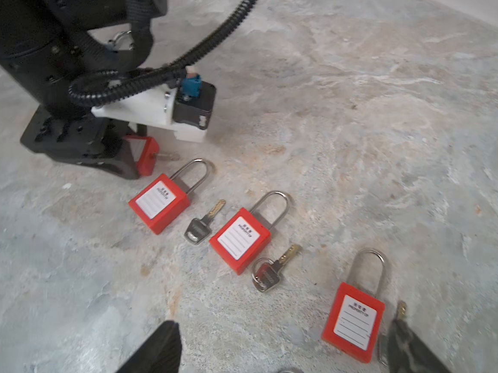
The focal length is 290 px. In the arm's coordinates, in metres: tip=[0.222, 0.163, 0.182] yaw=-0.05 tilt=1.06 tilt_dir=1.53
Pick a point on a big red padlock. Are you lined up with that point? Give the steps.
Big red padlock: at (240, 240)
Spot straight below the gripper: (273, 365)
Gap right in the picture ≈ -0.031 m
Gap up in the picture ≈ 0.093 m
Picture right, in the arm's axes = (cos(yaw), sin(yaw)) = (cos(-0.05), sin(-0.05)) = (0.999, -0.050)
Picture up, in the arm's axes = (-sin(yaw), cos(yaw)) = (0.050, 0.999)
Move = gap right × picture right + gap up × picture up = -0.031 × (0.999, -0.050) + 0.093 × (0.050, 0.999) = (-0.026, 0.094) m
Target = tip + move = (0.222, 0.163) + (-0.026, 0.094) = (0.196, 0.257) m
Distance to move = √((-0.026)² + 0.094²) = 0.098 m
Lined up (within 0.02 m)? 0.098 ≥ 0.02, so no
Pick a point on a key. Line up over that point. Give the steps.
Key: at (197, 231)
Spot straight below the gripper: (273, 365)
Gap right in the picture ≈ -0.078 m
Gap up in the picture ≈ 0.109 m
Picture right, in the arm's axes = (cos(yaw), sin(yaw)) = (cos(-0.05), sin(-0.05)) = (0.999, -0.050)
Picture up, in the arm's axes = (-sin(yaw), cos(yaw)) = (0.050, 0.999)
Move = gap right × picture right + gap up × picture up = -0.078 × (0.999, -0.050) + 0.109 × (0.050, 0.999) = (-0.072, 0.113) m
Target = tip + move = (0.222, 0.163) + (-0.072, 0.113) = (0.150, 0.276) m
Distance to move = √((-0.072)² + 0.113²) = 0.134 m
Lined up already (within 0.02 m)? 0.134 ≥ 0.02, so no
